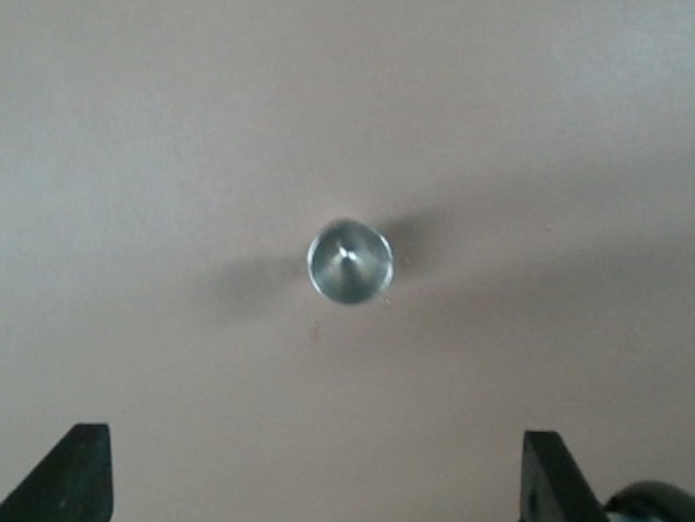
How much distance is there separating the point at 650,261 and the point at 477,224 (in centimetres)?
13.7

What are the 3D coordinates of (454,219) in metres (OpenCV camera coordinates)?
(0.079, -0.031, 0.518)

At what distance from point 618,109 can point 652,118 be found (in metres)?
0.03

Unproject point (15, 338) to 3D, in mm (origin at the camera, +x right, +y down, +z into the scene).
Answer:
(-238, 55, 509)

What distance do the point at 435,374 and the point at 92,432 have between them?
15.43 inches

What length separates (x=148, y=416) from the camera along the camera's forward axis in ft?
1.71

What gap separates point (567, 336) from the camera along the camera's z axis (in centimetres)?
53.2

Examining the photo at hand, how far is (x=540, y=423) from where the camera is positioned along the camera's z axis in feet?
1.76

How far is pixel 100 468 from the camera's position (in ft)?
0.51

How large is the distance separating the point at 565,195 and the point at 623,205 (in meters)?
0.05

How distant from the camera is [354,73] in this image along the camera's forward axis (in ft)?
1.65

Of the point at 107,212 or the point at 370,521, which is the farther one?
the point at 370,521

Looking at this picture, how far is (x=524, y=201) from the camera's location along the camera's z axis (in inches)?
20.43

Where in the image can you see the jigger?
(351, 264)

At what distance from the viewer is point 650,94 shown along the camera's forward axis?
0.52m

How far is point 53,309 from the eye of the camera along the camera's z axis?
0.51 meters

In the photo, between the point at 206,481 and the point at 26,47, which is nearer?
the point at 26,47

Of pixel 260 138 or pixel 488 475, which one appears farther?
pixel 488 475
